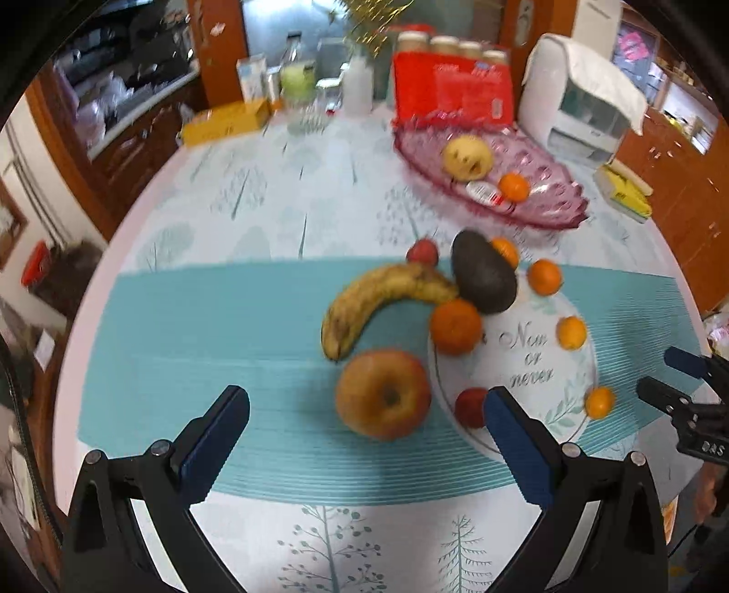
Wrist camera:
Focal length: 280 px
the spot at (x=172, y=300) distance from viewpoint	25.9 cm
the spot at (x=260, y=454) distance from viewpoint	19.0 cm
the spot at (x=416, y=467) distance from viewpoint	18.9 cm
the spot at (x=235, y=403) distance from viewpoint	9.5 cm
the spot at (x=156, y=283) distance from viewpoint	27.0 cm
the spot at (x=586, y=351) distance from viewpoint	23.3 cm
